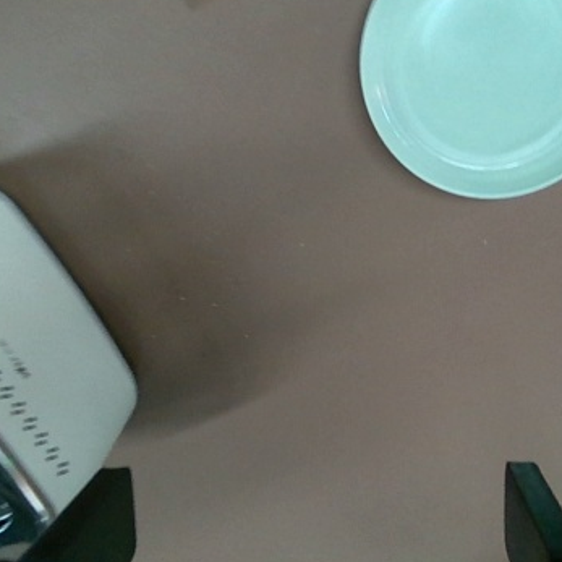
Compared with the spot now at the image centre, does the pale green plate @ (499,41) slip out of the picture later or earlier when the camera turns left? earlier
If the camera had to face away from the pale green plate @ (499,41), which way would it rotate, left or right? left
